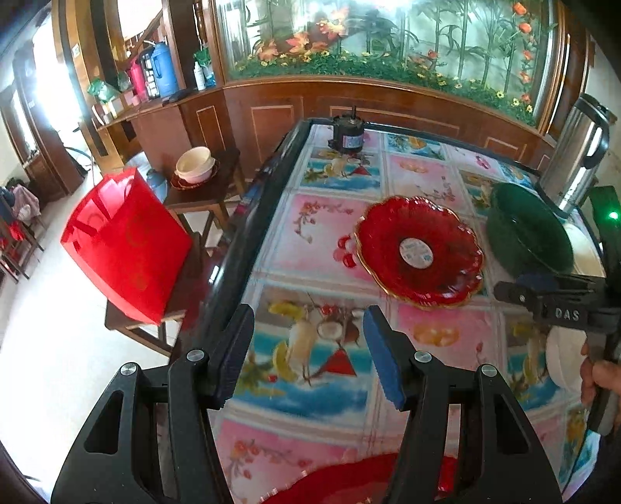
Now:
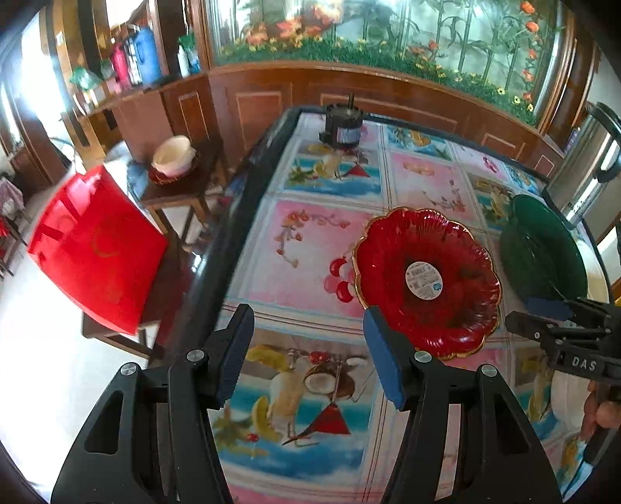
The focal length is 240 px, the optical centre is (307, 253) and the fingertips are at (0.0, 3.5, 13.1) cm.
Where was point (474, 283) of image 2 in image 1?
[460, 254]
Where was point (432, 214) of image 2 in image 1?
[422, 201]
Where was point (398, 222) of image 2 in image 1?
[392, 208]
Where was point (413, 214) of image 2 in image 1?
[405, 202]
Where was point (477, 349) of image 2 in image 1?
[463, 303]
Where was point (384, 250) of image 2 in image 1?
[381, 230]
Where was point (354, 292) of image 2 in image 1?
[358, 260]
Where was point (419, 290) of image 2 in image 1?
[411, 259]
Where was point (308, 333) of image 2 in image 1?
[320, 291]
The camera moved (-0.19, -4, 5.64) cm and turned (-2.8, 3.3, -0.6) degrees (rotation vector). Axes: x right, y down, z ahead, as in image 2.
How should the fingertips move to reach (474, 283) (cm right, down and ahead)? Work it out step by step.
Match in image 1: (460, 254)
Lens distortion: too large to triangulate
Depth ≈ 20.8 cm
Right of the camera ≈ 17.7 cm
Down from the camera ≈ 3.1 cm
From the fingertips = (right, down, depth) - fingertips = (17.7, 3.1, 20.8) - (0.0, 3.5, 13.1) = (17.7, -0.4, 7.7) cm
Would the fingertips close on that exact spot? no
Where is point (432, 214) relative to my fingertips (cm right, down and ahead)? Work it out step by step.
Match in image 1: (422, 201)
Lens distortion: large, but it mostly cancels out here
With the camera's turn undone = (422, 201) rotated by (2.8, -3.3, 0.6) degrees = (407, 191)
Parallax in x = 407 - 432 = -25 px
Pixels from centre = 407 - 307 = 100 px
Depth = (focal length × move right - pixels from centre × move ahead) / parallax = (240 × (-0.19) - 100 × 5.64) / (-25) = (-45.6 - 564) / (-25) = -609.6 / (-25) = 24.4 cm
Right of the camera ≈ 14.2 cm
Down from the camera ≈ -4.5 cm
From the fingertips = (right, down, depth) - fingertips = (14.2, -4.5, 24.4) - (0.0, 3.5, 13.1) = (14.2, -8.0, 11.3) cm
Would the fingertips close on that exact spot? no
